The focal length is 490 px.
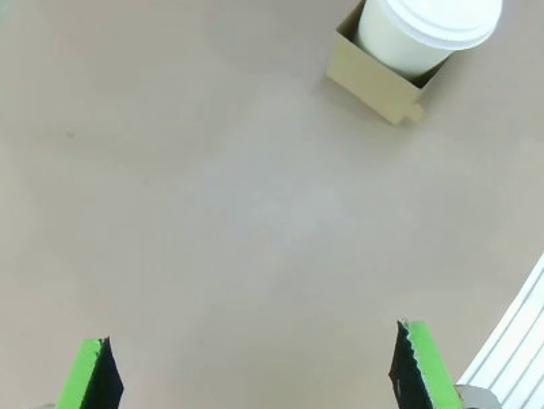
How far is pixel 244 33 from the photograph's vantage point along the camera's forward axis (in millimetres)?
459

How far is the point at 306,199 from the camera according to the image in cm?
43.8

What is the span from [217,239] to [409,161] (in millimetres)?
189

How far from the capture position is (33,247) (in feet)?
1.425

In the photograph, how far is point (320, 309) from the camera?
1.398 feet

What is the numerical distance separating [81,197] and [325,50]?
27.1cm

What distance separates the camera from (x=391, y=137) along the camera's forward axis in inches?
17.50

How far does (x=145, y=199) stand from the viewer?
17.30 inches

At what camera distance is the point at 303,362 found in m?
0.420

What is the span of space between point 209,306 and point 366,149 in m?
0.201

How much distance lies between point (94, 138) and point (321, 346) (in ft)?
0.941

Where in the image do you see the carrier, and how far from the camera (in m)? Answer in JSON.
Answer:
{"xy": [368, 72], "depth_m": 0.389}

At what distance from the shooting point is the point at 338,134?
445 millimetres

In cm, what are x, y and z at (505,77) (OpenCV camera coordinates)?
(23.9, -12.9, 45.2)

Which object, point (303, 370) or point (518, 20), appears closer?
point (303, 370)

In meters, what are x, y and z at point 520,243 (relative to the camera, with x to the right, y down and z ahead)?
(0.240, 0.036, 0.431)
